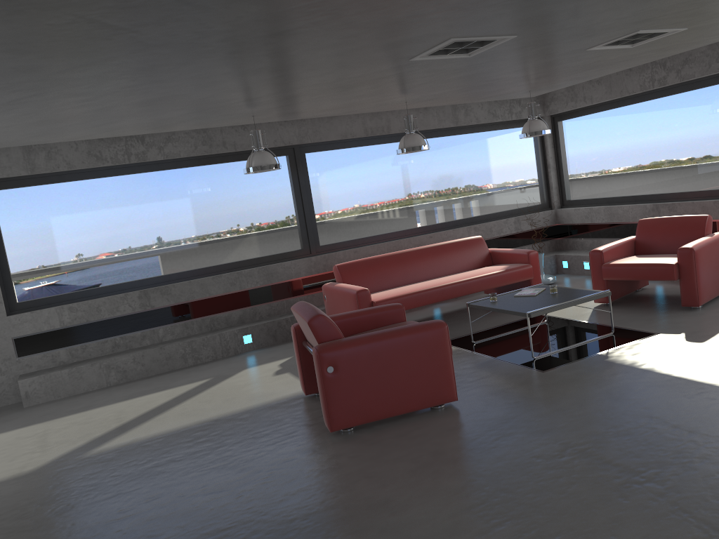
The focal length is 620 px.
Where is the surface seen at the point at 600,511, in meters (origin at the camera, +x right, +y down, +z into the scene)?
(1.19, 1.19, 3.07)

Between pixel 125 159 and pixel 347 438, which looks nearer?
pixel 347 438

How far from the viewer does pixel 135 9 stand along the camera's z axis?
268cm

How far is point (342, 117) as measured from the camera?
8414 mm

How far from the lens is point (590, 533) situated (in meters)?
2.90

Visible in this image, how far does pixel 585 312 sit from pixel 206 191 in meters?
4.77

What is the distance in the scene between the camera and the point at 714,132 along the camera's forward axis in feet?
25.1

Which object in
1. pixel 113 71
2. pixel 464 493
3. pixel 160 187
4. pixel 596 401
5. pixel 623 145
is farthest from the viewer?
pixel 623 145

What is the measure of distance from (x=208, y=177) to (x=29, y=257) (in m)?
2.25

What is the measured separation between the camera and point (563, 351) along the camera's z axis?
572 centimetres

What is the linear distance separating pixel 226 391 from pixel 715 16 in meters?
5.30

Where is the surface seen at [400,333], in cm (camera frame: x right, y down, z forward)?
(30, 47, 461)

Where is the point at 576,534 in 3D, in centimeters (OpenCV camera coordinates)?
(101, 124, 291)

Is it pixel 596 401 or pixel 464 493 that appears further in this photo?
pixel 596 401

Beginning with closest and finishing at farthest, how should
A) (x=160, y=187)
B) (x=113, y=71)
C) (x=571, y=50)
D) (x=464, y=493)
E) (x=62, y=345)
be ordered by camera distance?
(x=464, y=493) < (x=113, y=71) < (x=571, y=50) < (x=62, y=345) < (x=160, y=187)

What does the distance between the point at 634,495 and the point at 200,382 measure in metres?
4.61

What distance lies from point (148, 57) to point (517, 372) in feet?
12.4

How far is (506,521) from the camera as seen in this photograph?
311 centimetres

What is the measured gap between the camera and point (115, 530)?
363cm

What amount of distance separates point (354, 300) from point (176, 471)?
3.00 metres

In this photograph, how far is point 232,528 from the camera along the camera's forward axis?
345 centimetres

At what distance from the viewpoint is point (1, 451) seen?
17.5 ft

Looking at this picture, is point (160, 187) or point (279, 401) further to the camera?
point (160, 187)
